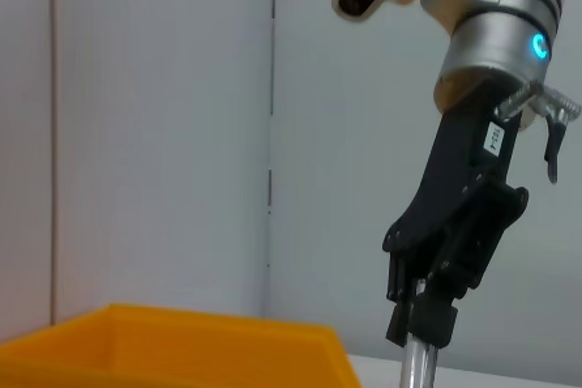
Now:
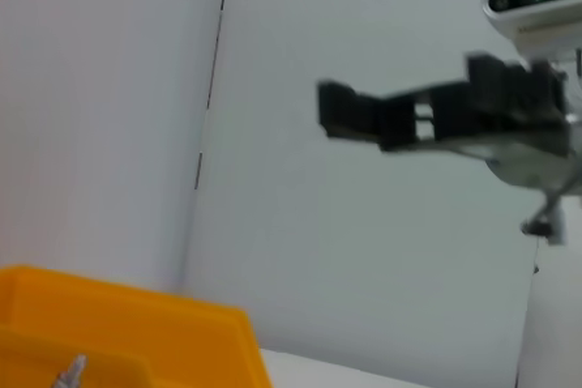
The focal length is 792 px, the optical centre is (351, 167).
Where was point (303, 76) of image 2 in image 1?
[360, 84]
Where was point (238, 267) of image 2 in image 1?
[319, 278]
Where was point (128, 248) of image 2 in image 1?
[212, 274]
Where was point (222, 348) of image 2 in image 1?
[315, 367]
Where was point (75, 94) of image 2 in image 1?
[145, 135]
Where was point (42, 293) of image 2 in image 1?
[139, 330]
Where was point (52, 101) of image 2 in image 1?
[125, 145]
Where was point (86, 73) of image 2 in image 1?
[153, 113]
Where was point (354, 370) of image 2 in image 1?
[445, 368]
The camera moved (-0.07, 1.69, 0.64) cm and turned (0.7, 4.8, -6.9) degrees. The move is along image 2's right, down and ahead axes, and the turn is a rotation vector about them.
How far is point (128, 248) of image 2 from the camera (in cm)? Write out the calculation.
Same point in image 1: (212, 274)
Lens distortion: small
Without the rotation = (212, 274) rotated by (-0.7, -4.8, 6.9) degrees = (129, 264)
Shift in y = 264 - 248 = 16 px
Pixels from centre = 264 - 167 = 97 px
Depth = (focal length * move down - pixels from centre * move ahead) / shift = (792 * 1.69 - 97 * 0.64) / 16 = (1338.48 - 62.08) / 16 = 1276.4 / 16 = 79.8 cm
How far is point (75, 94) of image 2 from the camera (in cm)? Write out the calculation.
Same point in image 1: (145, 135)
Lens distortion: small
Without the rotation = (145, 135) rotated by (-0.7, -4.8, 6.9) degrees = (78, 115)
Shift in y = 115 - 94 = 21 px
Pixels from centre = 115 - 167 = -52 px
Depth = (focal length * move down - pixels from centre * move ahead) / shift = (792 * 1.69 - (-52) * 0.64) / 21 = (1338.48 - (-33.28)) / 21 = 1371.76 / 21 = 65.3 cm
